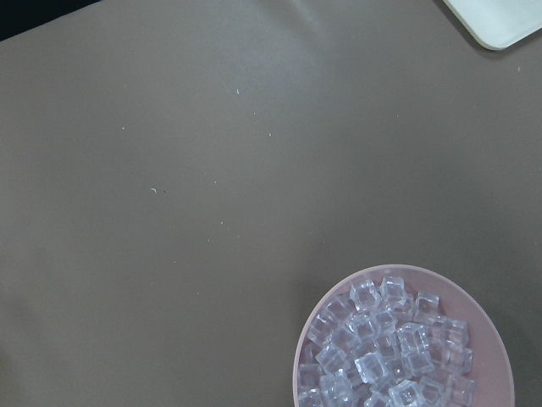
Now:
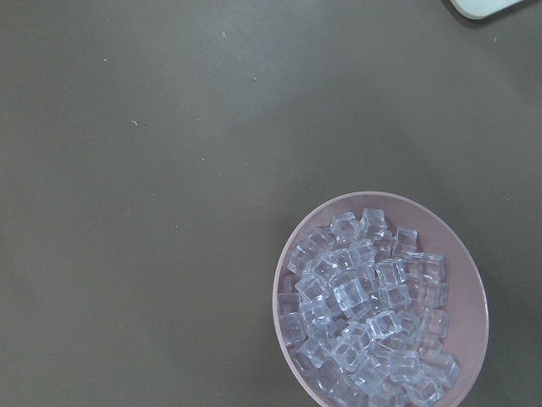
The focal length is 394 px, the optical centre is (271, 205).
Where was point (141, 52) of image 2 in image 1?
[157, 117]
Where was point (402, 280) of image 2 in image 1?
[425, 345]
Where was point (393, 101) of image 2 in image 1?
[411, 146]
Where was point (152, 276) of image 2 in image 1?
[177, 346]
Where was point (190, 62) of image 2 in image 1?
[206, 122]
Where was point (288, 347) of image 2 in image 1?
out of view
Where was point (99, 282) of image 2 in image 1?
[126, 355]
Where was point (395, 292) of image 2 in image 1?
[418, 359]
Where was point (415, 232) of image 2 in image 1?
[436, 298]
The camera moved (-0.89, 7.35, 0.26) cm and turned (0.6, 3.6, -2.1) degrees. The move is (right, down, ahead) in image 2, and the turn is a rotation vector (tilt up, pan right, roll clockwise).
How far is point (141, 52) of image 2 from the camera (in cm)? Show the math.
In image 1: (157, 117)
Lens distortion: small
Corrected for the turn = (157, 117) rotated by (-0.6, -3.6, 2.1) degrees = (133, 115)
Disparity in y = 115 - 52 = 63 px
Pixels from centre = 115 - 205 = -90 px
Depth = (focal length · move down - pixels from centre · move ahead) / disparity = (394 · 7.35 - (-90) · 0.26) / 63 = (2895.9 - (-23.4)) / 63 = 2919.3 / 63 = 46.3 cm
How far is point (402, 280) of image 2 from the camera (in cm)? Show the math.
In image 1: (425, 345)
Lens distortion: small
Corrected for the turn = (425, 345) rotated by (-0.6, -3.6, 2.1) degrees = (392, 352)
Disparity in y = 352 - 280 = 72 px
Pixels from centre = 352 - 205 = 147 px
Depth = (focal length · move down - pixels from centre · move ahead) / disparity = (394 · 7.35 - 147 · 0.26) / 72 = (2895.9 - 38.22) / 72 = 2857.68 / 72 = 39.7 cm
